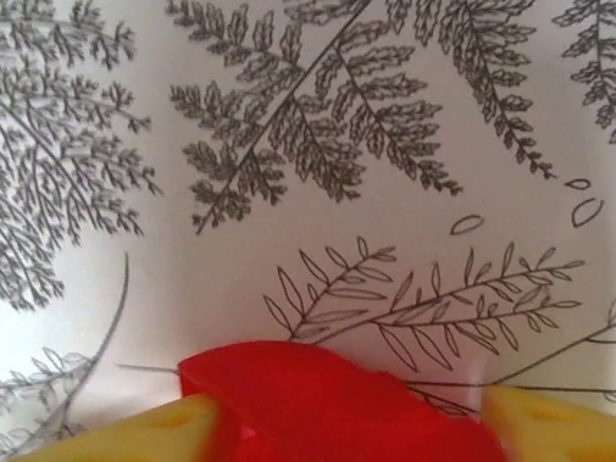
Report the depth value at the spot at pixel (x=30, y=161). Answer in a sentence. Seen from the camera, the spot at pixel (x=30, y=161) lies at a depth of 9.1 centimetres.
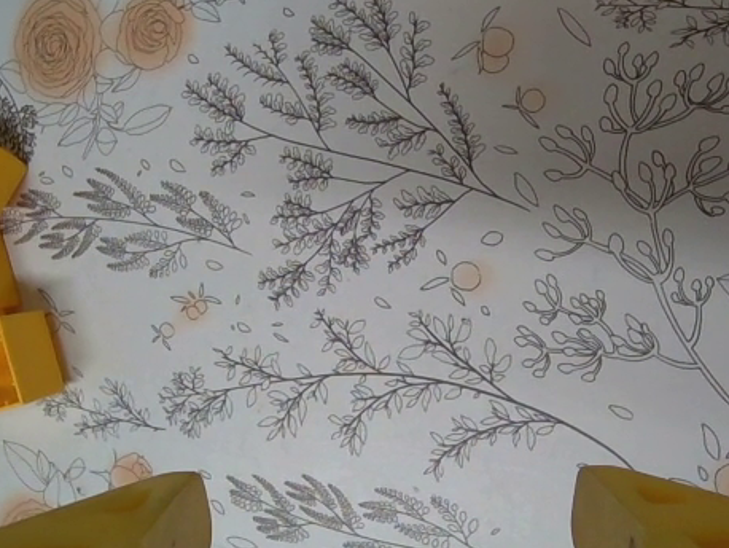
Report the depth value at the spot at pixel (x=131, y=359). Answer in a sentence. Seen from the camera, the spot at pixel (x=131, y=359) lies at a depth of 22.9 centimetres.
